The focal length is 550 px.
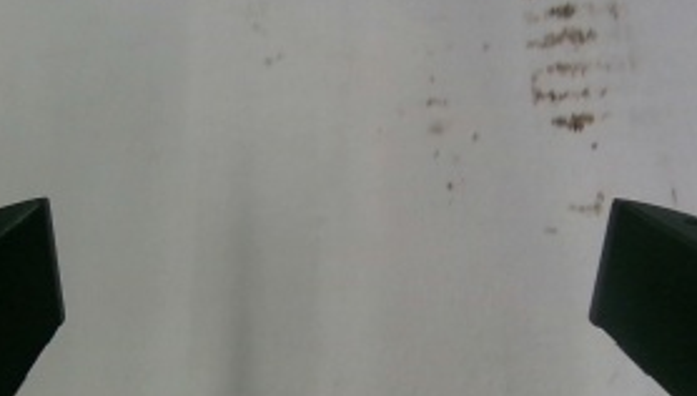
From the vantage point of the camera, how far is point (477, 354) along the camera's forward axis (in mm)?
206

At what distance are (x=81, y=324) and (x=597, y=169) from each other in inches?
7.90

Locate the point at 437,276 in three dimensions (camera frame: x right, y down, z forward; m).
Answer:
(0.032, 0.029, 0.207)

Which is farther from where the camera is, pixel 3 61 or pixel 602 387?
pixel 602 387

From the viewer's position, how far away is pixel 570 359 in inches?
8.32

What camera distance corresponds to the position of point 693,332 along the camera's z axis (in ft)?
0.28

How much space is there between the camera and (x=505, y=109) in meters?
0.22

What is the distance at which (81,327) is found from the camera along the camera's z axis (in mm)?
183

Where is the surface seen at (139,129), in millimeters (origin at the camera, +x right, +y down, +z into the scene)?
(-78, -26, 194)

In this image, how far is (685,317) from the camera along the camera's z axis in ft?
0.28

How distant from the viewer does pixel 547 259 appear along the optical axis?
214mm

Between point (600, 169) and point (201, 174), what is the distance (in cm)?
15.2

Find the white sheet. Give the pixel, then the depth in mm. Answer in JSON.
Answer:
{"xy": [269, 199], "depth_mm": 200}

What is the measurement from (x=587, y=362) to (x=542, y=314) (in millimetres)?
23

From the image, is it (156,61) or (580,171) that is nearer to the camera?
(156,61)

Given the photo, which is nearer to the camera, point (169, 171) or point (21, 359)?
point (21, 359)

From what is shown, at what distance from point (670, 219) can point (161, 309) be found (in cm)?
15.6

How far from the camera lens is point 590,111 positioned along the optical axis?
0.22 metres
